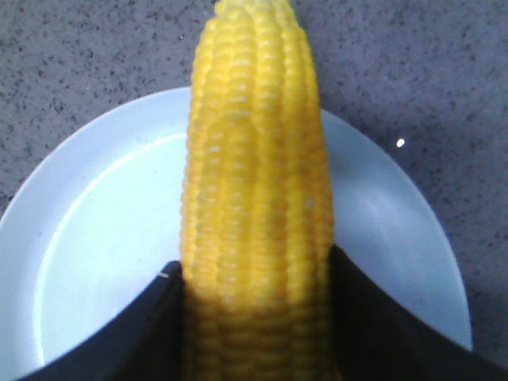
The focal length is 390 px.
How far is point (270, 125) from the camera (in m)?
0.10
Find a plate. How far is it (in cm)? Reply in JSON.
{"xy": [90, 225], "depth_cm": 17.3}
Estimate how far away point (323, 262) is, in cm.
10.4
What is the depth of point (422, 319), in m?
0.15
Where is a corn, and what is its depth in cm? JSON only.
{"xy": [258, 210], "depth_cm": 9.8}
